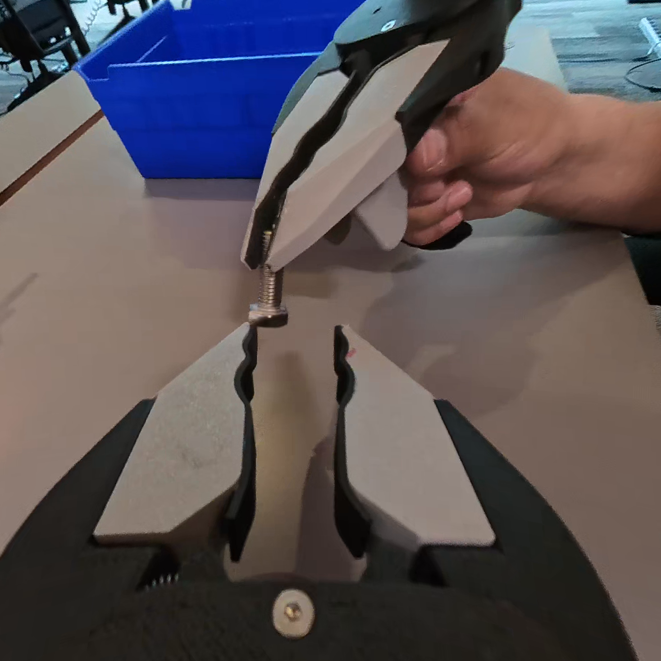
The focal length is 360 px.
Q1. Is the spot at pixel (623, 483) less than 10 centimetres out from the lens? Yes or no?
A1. No.

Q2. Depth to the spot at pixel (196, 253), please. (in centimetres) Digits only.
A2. 30.9

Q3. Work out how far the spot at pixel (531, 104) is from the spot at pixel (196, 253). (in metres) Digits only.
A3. 0.244

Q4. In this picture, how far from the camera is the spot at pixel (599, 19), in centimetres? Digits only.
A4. 291.3

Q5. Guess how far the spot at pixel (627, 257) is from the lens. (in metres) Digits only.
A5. 0.287

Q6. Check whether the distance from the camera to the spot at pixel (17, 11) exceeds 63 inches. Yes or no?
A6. Yes.

